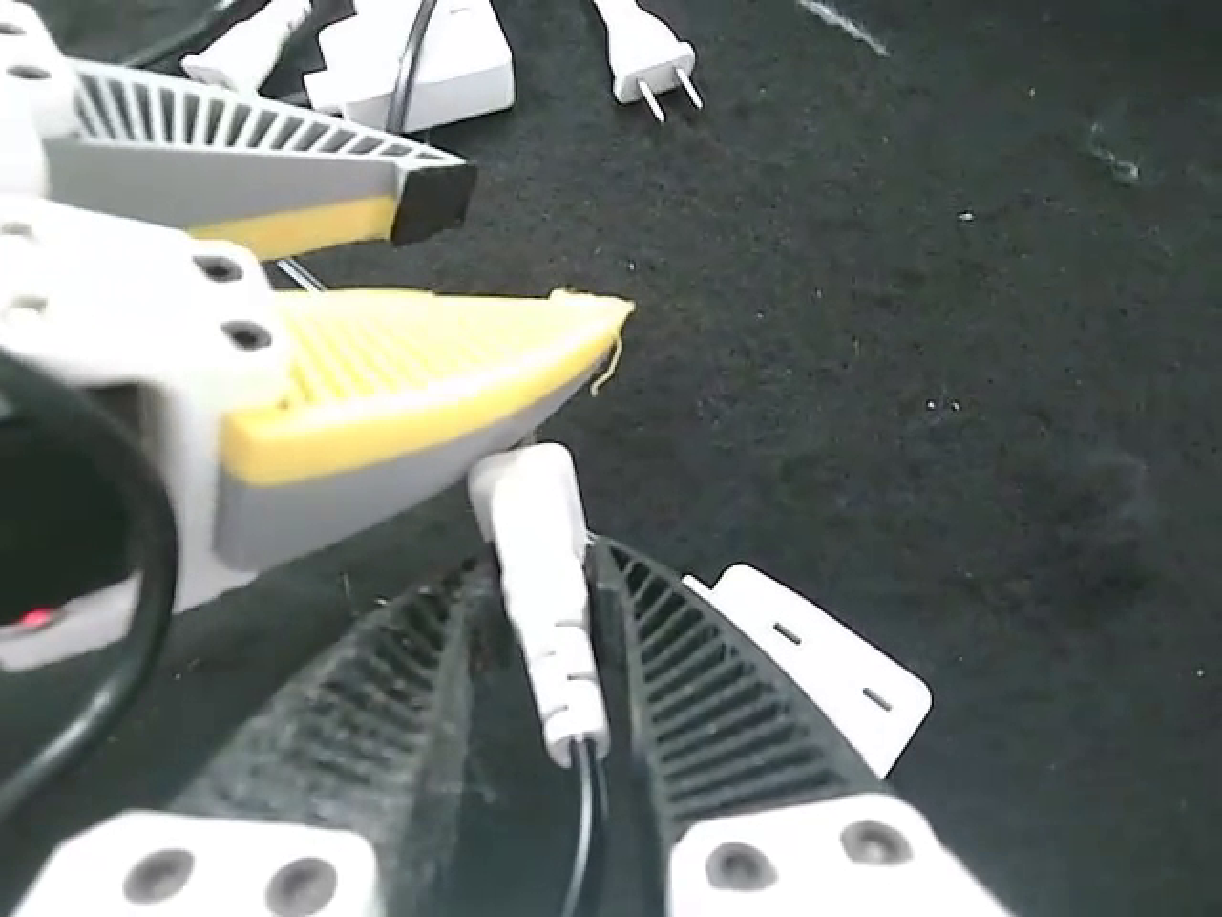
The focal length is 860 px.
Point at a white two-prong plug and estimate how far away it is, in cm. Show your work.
Location: (539, 608)
Edge pixels: (513, 452), (604, 755)
Size in the image = sqrt((604 - 513)**2 + (755 - 452)**2) = 316 px
True size ~ 4.0 cm
Distance from the camera = focal length * true size / size in the image = 860 * 4.0 / 316 = 10.9 cm
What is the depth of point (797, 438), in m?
0.22
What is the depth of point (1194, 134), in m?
0.27
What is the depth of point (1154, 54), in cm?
28.2
